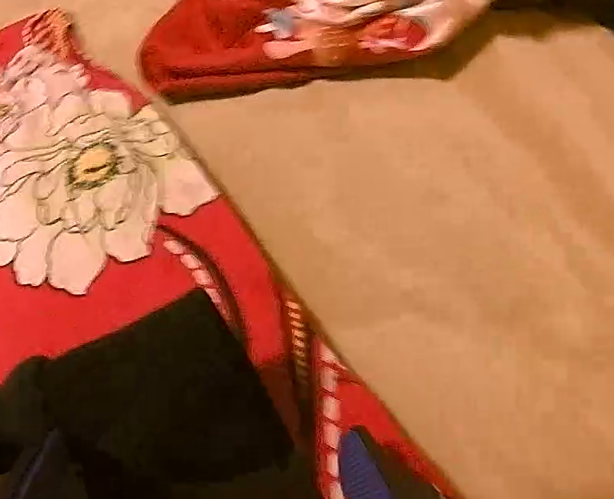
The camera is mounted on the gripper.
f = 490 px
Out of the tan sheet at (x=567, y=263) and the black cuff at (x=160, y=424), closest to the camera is the black cuff.
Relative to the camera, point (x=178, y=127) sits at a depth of 22.9 cm.
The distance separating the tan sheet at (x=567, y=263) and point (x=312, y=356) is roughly 10.3 cm.
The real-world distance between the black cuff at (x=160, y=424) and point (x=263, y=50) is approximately 19.1 cm.
